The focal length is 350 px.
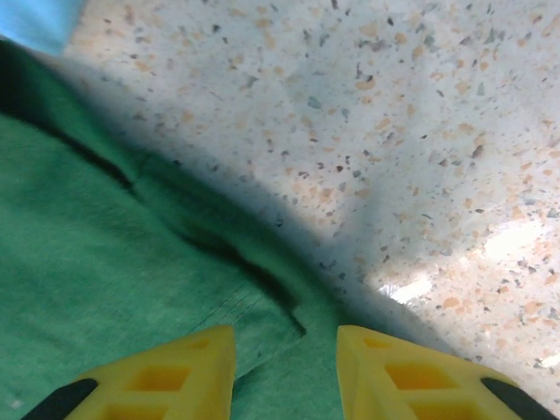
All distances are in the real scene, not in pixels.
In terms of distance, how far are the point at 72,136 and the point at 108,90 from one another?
0.017 meters

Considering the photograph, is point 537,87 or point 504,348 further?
point 504,348

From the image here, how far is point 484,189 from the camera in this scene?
0.090 meters

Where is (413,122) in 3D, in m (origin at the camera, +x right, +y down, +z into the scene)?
(0.033, -0.022, 0.087)

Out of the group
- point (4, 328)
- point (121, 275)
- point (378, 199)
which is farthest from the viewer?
point (4, 328)

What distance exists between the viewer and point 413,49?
3.22 inches

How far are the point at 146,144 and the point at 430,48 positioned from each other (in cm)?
8.1

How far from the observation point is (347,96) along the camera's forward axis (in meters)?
0.088

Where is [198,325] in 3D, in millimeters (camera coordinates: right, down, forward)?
(-28, 40, 121)

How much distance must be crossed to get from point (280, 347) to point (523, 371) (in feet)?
0.249

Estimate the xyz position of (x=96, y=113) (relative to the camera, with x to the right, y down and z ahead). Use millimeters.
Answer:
(-55, -29, 104)

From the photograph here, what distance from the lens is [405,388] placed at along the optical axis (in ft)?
0.236

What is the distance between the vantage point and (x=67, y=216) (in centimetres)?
11.1

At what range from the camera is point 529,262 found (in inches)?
3.70

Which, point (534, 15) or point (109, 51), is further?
point (109, 51)

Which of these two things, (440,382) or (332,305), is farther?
(332,305)

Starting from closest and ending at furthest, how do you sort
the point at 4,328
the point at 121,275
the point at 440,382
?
the point at 440,382 → the point at 121,275 → the point at 4,328

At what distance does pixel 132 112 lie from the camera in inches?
4.01

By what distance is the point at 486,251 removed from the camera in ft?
0.313

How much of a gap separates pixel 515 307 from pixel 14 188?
6.18 inches

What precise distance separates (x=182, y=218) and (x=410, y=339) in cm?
8.1

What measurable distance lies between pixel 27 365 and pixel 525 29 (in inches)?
7.98

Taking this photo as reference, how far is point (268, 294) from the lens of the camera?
11.0cm
